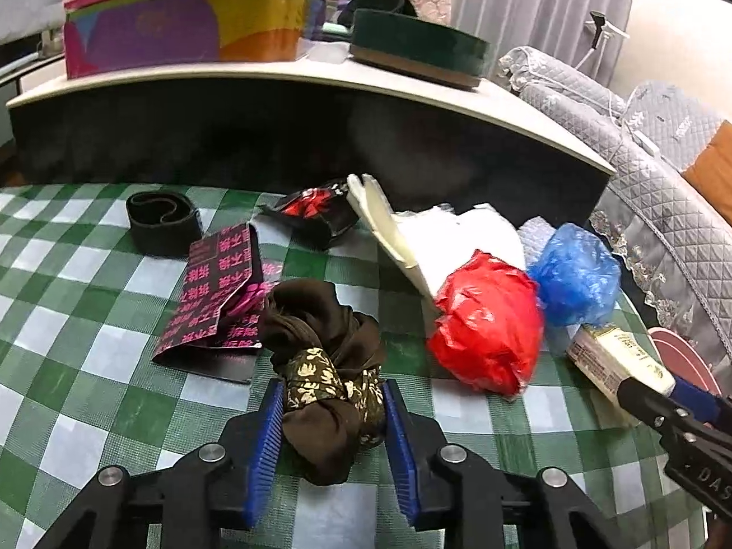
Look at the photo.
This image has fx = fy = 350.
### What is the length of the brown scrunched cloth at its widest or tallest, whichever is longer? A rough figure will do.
Around 6cm.

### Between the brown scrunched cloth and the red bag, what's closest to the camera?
The brown scrunched cloth.

